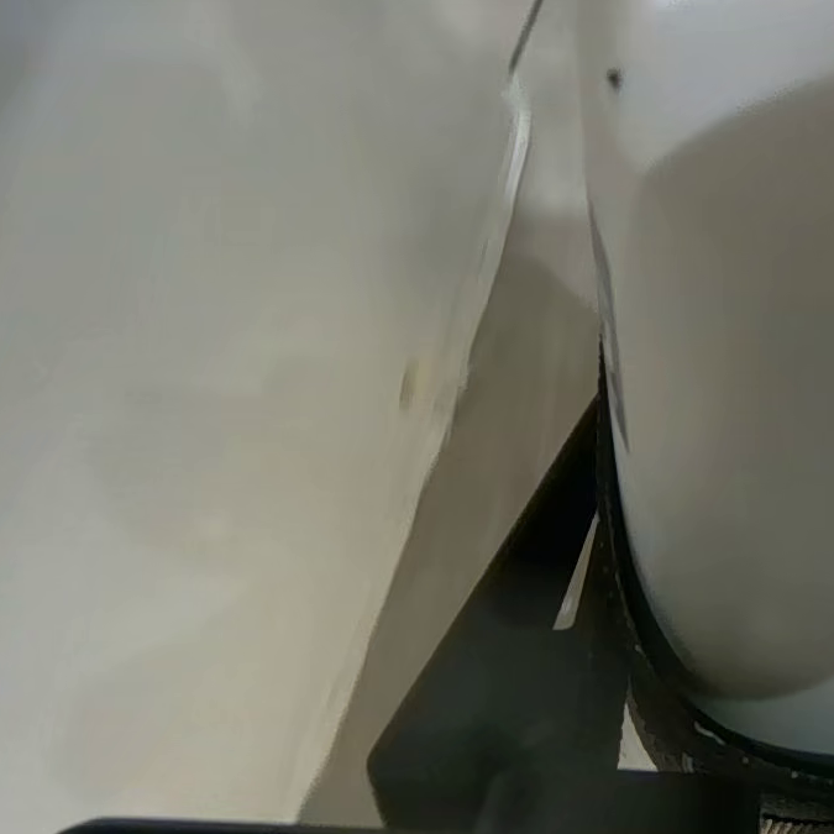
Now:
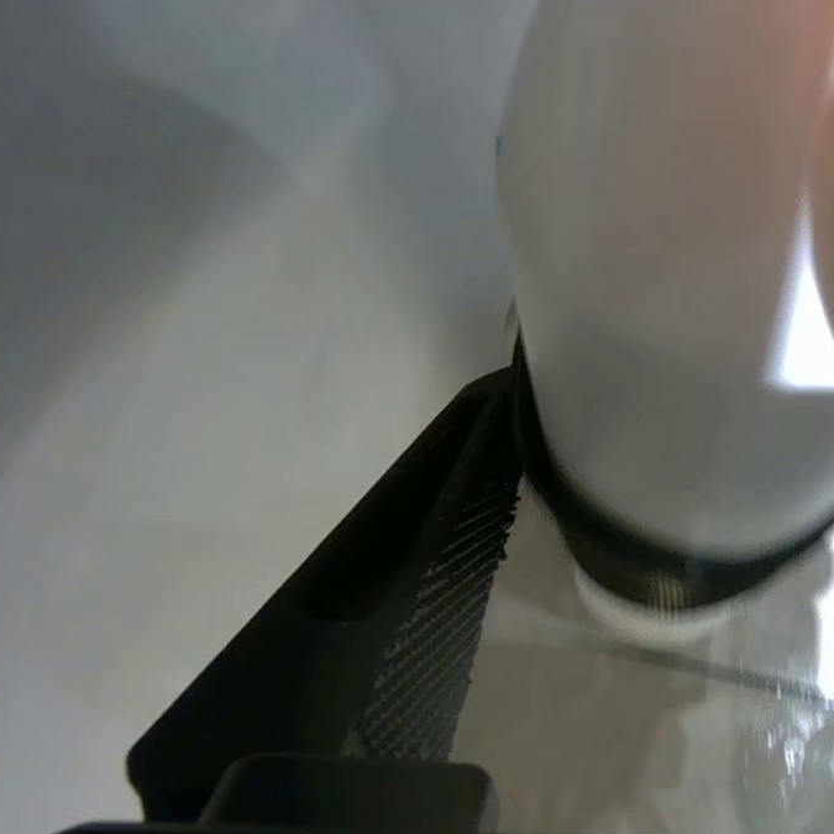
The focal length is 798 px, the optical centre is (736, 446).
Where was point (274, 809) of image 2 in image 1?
on the gripper
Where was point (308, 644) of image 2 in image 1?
on the gripper
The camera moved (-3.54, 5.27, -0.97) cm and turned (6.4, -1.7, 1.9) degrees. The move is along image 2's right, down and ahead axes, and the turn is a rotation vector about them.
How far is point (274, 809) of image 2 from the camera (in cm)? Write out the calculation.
Same point in image 1: it moves with the camera, so can't triangulate
Depth by eye ≈ 5.7 cm
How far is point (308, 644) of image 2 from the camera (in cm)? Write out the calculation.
Same point in image 1: it moves with the camera, so can't triangulate
Depth by eye ≈ 7.2 cm
